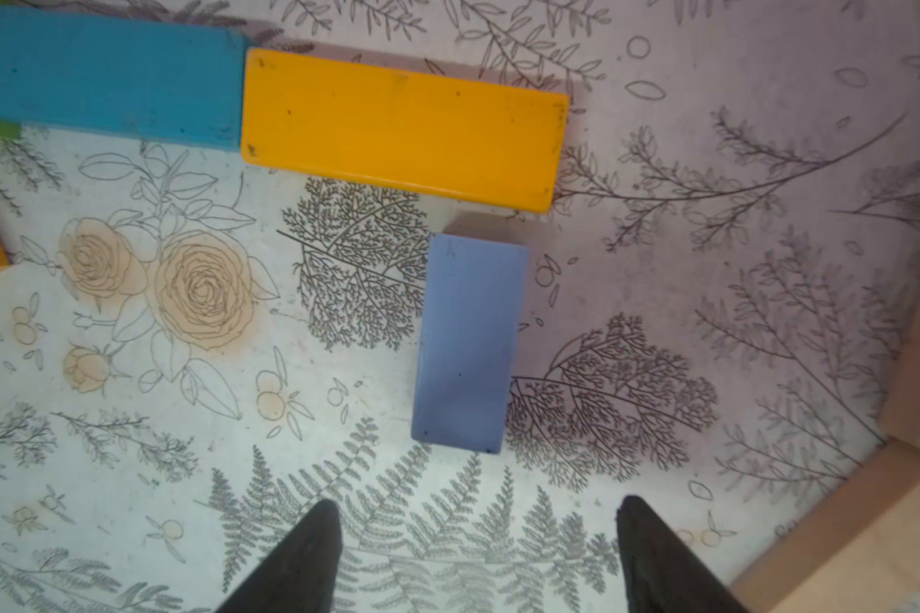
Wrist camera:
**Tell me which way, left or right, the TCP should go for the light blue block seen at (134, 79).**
left

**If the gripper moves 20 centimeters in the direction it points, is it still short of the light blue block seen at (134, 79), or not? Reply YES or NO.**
NO

